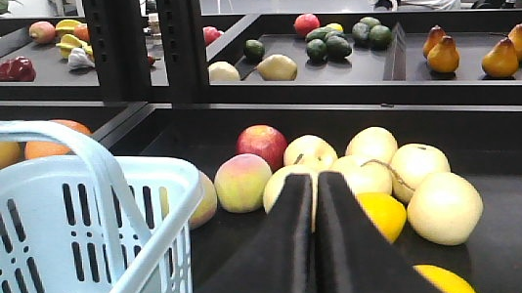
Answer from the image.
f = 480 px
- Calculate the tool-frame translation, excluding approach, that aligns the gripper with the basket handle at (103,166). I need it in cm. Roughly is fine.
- left 12 centimeters and down 8 centimeters
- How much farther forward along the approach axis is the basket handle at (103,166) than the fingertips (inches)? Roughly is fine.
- about 6 inches
